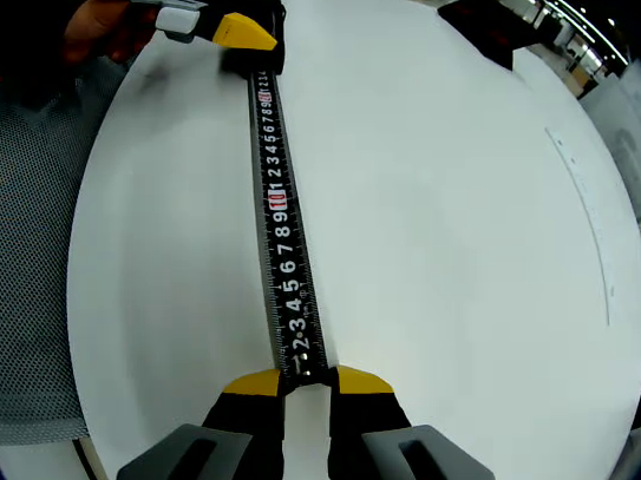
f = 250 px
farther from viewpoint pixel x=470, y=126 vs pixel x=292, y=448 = pixel x=470, y=126
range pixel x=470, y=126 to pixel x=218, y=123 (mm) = 226
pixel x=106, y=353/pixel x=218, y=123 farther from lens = pixel x=218, y=123
